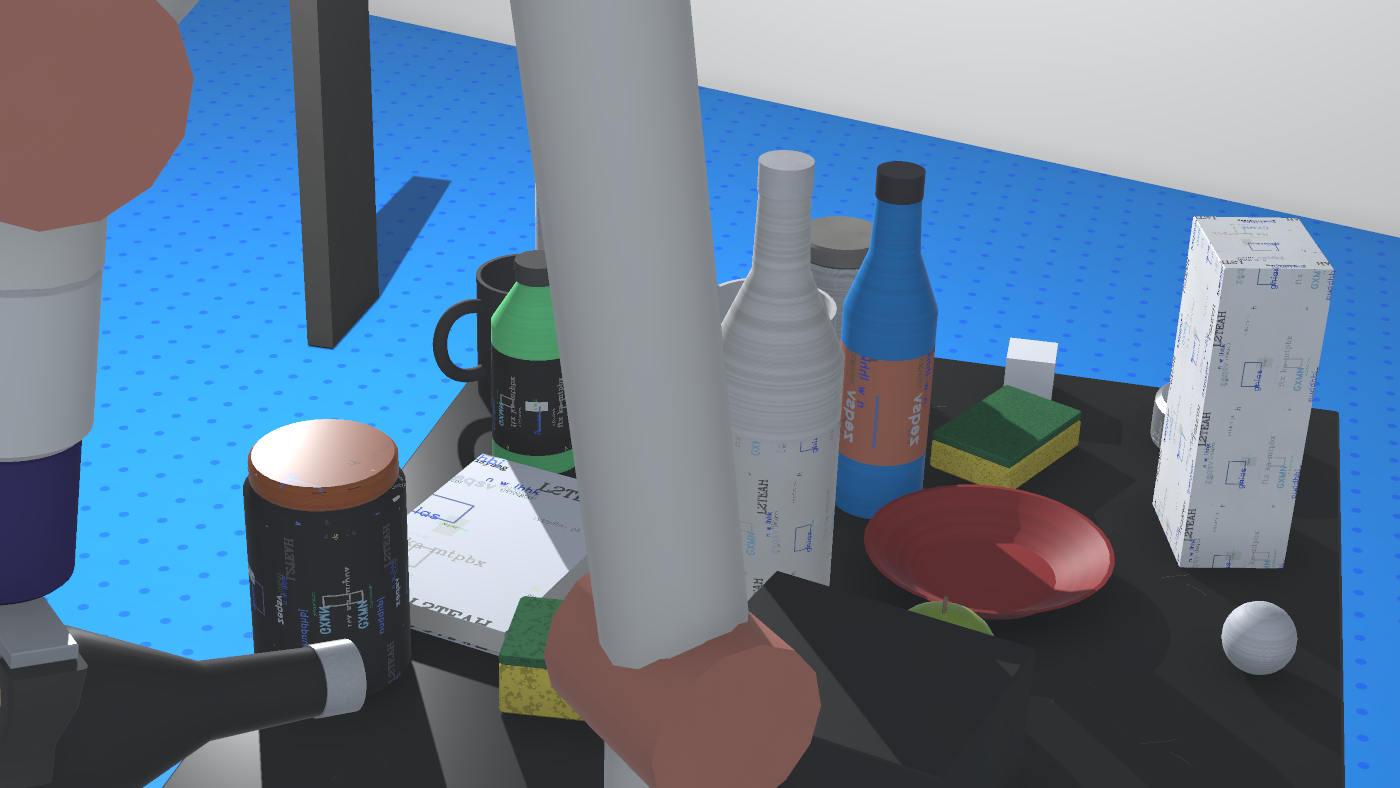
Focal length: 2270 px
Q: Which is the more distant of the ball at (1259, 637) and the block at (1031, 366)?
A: the block
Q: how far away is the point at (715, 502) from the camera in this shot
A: ~95 centimeters
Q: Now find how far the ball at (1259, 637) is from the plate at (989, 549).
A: ~20 centimeters
